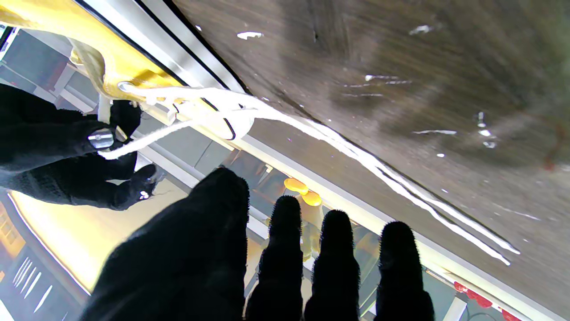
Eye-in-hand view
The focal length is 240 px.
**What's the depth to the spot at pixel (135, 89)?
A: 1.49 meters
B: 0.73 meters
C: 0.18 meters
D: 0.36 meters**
C

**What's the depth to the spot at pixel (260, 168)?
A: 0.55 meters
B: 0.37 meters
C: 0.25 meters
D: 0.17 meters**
A

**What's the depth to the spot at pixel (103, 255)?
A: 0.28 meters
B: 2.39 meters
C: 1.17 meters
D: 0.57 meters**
D

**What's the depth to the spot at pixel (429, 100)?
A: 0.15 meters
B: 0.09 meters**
B

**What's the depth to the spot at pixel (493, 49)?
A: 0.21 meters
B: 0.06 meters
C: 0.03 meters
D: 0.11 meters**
B

